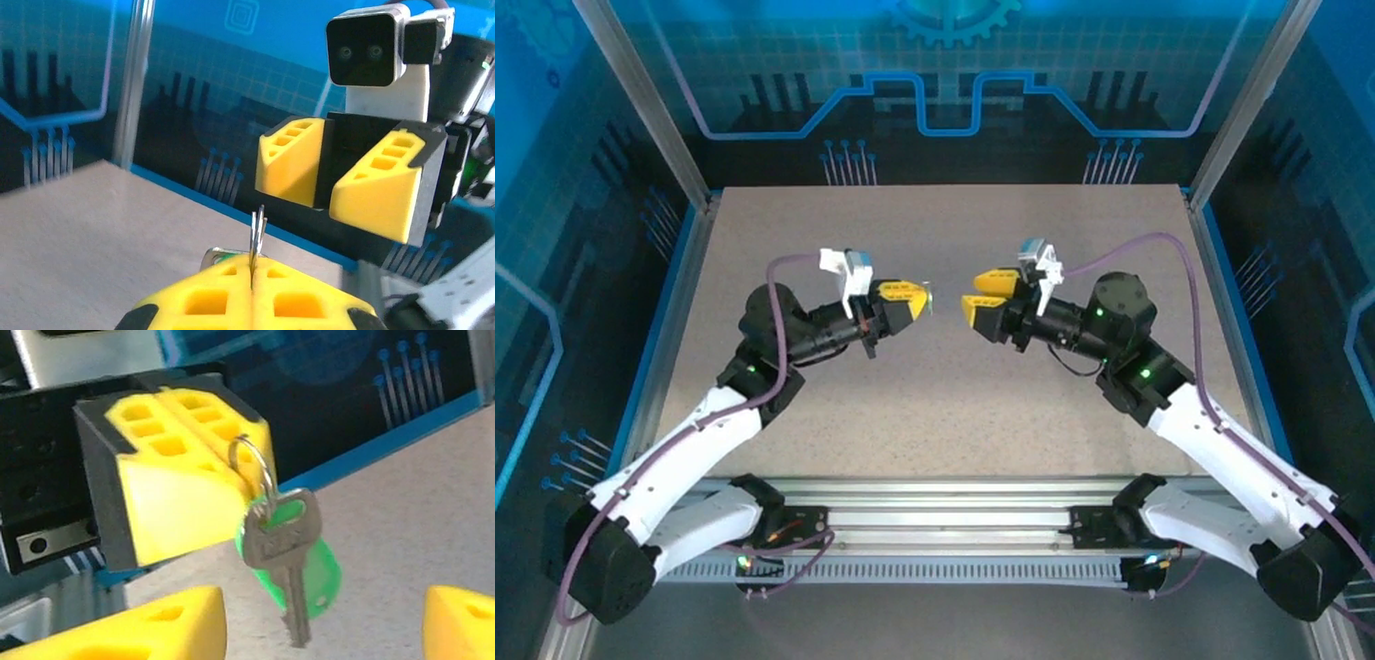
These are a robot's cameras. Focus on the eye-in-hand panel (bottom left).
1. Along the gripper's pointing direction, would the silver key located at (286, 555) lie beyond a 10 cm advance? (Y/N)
N
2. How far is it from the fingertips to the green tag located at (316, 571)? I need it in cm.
5.1
